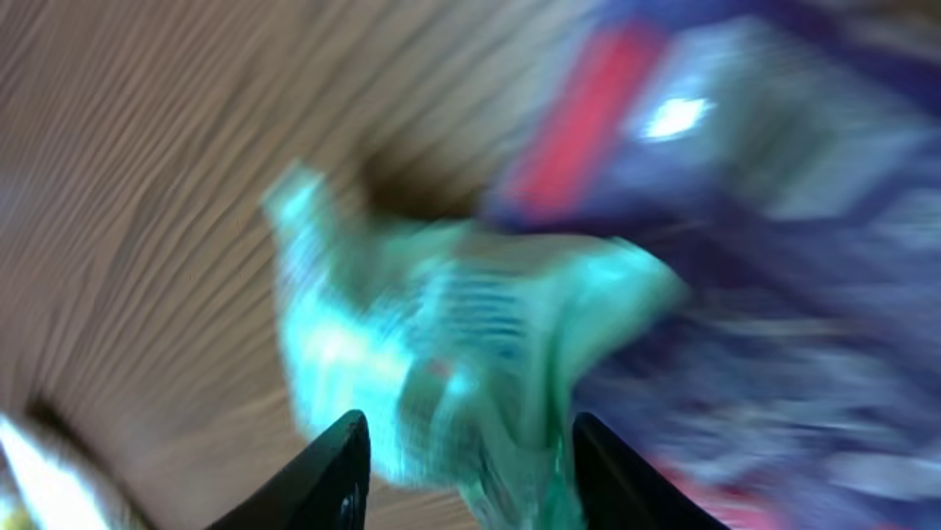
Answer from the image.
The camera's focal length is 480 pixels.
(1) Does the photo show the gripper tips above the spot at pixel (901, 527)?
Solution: yes
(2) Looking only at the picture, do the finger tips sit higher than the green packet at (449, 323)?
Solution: no
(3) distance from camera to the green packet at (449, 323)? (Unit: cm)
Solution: 14.5
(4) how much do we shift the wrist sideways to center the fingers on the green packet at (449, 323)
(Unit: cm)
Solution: left: 0.5
